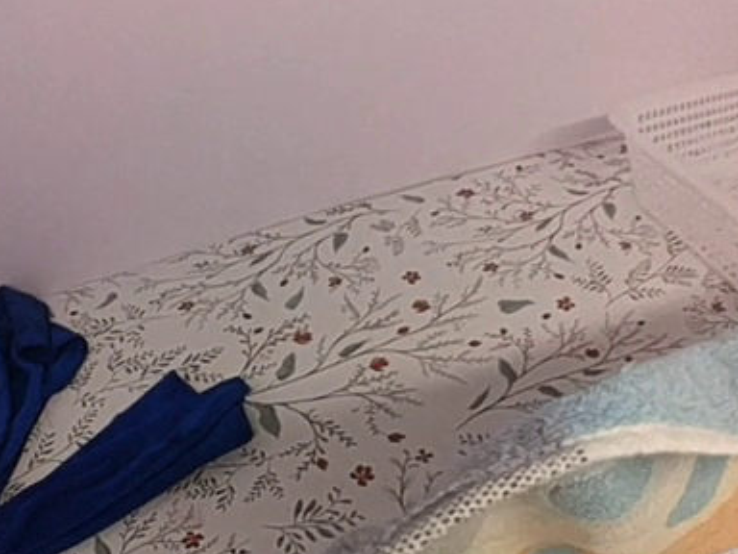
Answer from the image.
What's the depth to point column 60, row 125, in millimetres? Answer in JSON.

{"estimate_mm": 550}

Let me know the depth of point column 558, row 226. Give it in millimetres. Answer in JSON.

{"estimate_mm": 637}

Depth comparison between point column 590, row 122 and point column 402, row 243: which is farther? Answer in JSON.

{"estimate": "point column 590, row 122"}

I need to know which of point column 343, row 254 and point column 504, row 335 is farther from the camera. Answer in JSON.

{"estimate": "point column 343, row 254"}

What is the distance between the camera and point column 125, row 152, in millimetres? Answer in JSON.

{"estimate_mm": 589}

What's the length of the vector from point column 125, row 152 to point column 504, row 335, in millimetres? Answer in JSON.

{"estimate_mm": 386}

